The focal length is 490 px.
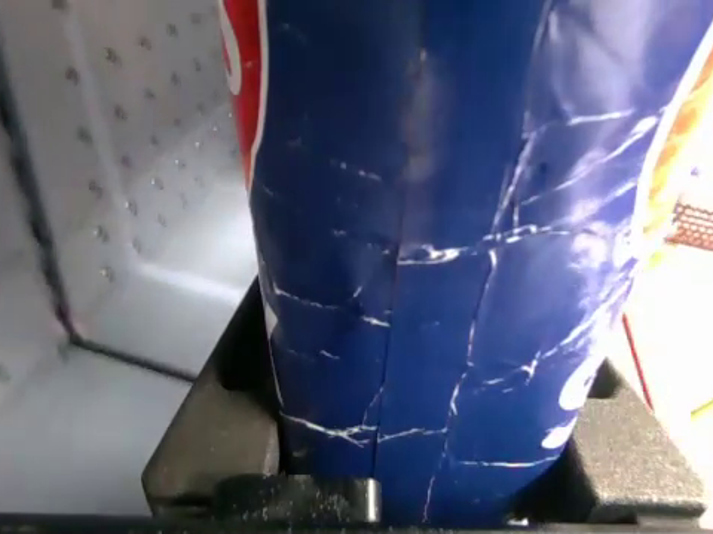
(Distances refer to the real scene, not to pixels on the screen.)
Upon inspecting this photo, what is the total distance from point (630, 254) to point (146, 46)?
0.231 meters

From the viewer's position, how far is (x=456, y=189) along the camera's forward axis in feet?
0.159

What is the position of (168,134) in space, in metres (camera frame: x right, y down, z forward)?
(-0.101, -0.071, 0.261)

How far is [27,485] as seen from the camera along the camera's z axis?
0.539ft

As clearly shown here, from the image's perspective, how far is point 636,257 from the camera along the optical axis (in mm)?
57

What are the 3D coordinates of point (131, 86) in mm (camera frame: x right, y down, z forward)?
(-101, -81, 219)

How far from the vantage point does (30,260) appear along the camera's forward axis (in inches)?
7.36

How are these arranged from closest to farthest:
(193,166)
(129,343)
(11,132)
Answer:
(11,132) < (129,343) < (193,166)

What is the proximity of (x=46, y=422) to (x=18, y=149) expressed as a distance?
0.102 metres

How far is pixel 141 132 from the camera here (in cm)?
23.8

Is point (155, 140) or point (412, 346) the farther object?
point (155, 140)

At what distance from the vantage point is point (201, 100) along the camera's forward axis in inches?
11.24

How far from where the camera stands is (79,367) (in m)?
0.209

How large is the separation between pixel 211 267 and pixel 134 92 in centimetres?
9.6

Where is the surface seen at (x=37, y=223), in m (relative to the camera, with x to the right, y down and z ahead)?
(-0.122, -0.017, 0.186)

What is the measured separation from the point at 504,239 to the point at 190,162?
277mm

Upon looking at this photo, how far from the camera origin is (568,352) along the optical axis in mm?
62

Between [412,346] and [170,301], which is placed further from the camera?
[170,301]

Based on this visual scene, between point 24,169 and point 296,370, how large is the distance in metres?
0.159

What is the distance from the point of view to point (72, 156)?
0.636 ft

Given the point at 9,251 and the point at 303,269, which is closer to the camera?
the point at 303,269

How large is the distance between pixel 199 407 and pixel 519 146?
0.209ft

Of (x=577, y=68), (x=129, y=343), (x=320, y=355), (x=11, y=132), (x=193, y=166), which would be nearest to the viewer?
(x=577, y=68)
